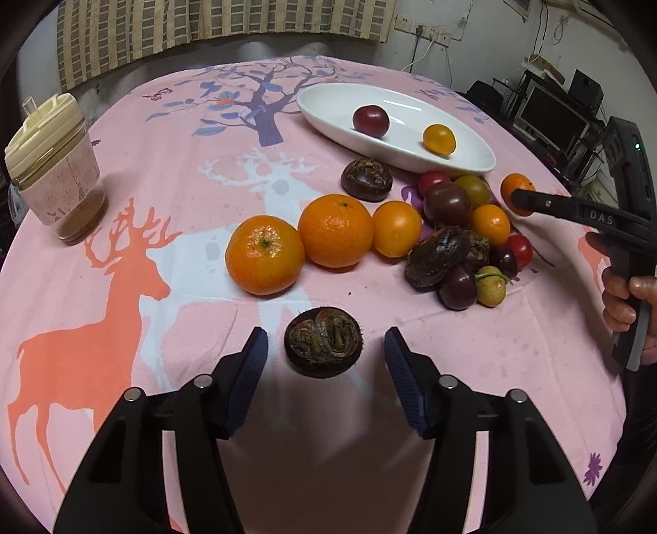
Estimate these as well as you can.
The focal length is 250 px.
Operator: I'm checking: point (247,83) further than 8 in from the camera? Reply YES or NO.
Robot: YES
Operator: depth of point (370,234)
Roughly is fine.
Robot: It's roughly 6 in from the lens.
Operator: Which sits in front relative to the camera, point (169,212) or point (146,93)?
Robot: Closer: point (169,212)
